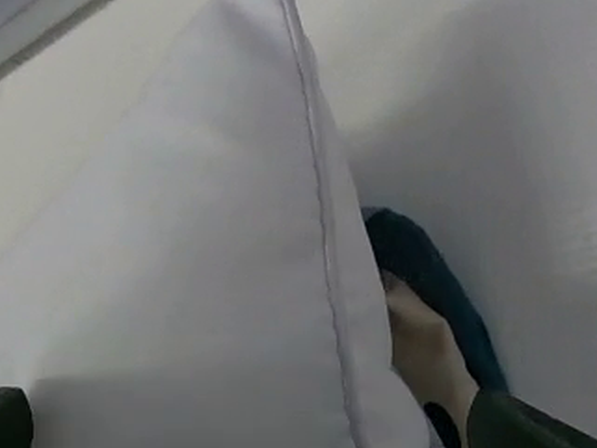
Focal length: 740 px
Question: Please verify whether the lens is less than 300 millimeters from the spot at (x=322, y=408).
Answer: Yes

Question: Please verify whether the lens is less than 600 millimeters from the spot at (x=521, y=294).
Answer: Yes

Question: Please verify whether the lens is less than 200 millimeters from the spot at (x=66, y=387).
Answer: Yes

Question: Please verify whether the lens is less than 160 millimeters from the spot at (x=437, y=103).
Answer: No

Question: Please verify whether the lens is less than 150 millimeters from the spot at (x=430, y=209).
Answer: No

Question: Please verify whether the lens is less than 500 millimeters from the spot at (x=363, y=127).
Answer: Yes

